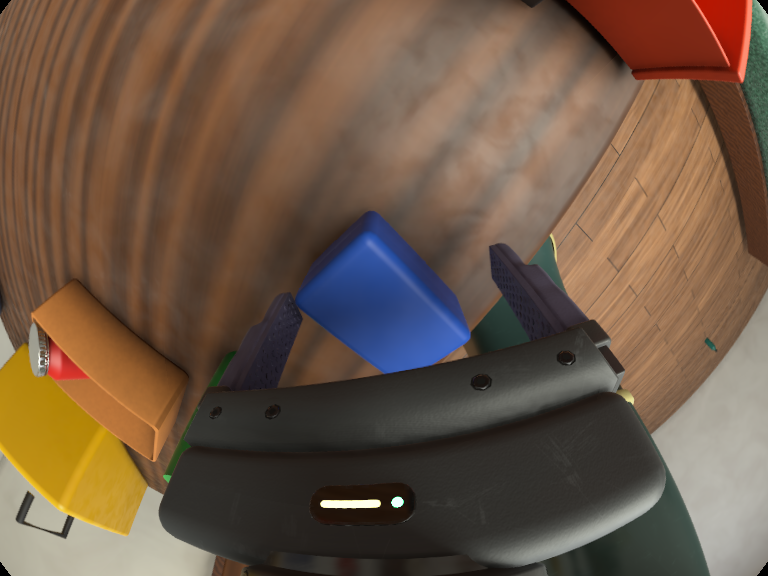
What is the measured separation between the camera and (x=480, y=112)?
0.139 meters

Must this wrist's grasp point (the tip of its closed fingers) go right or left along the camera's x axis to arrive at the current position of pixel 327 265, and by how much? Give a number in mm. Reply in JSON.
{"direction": "left", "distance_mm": 31}

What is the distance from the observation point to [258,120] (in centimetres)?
14.0

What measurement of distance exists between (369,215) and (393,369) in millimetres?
92

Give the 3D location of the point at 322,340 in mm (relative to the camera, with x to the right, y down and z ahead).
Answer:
(-49, 42, 222)

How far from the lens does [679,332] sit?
4.171 ft

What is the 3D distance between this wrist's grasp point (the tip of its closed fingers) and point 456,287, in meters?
0.066

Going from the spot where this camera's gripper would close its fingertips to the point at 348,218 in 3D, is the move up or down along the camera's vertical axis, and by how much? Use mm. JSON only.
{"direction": "up", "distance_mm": 42}

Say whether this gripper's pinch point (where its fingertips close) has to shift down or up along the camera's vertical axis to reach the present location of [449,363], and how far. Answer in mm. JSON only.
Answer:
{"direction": "down", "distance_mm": 20}

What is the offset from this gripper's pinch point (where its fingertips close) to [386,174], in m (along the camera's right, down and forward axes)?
(-0.002, -0.065, 0.007)

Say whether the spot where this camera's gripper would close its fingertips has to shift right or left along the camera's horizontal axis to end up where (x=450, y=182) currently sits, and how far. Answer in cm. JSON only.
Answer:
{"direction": "right", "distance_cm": 3.7}

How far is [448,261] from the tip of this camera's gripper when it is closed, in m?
0.056

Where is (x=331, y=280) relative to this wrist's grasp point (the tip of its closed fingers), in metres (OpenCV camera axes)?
(-0.029, -0.002, -0.014)

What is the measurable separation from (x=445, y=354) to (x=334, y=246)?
91mm

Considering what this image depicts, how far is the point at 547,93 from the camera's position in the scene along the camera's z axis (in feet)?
0.419

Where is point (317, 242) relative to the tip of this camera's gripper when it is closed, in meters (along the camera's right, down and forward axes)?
(-0.047, -0.028, 0.029)

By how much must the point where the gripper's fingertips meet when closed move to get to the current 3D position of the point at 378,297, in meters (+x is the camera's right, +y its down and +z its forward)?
(-0.006, 0.007, -0.010)

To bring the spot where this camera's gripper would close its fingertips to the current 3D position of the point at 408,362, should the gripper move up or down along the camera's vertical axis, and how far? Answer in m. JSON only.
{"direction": "down", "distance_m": 0.047}

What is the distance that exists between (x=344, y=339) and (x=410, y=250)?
6.5 cm

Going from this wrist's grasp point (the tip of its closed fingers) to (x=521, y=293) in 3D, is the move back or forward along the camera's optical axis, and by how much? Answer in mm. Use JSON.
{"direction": "back", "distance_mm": 49}
